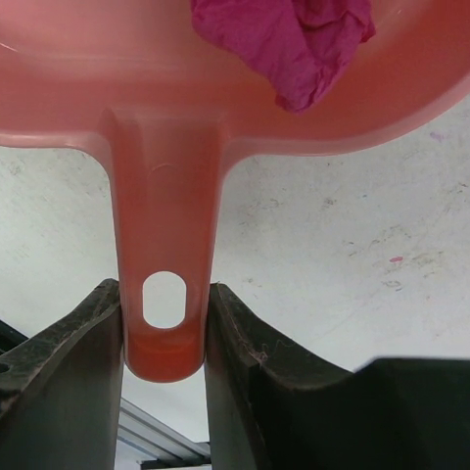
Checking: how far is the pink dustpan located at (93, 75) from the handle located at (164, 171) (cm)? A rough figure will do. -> 3 cm
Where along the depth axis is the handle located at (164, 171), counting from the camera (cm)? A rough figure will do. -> It's about 10 cm away.
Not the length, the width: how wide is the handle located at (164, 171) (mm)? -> Close to 25 mm.
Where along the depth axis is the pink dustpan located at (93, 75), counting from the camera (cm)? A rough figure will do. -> 11 cm or so.
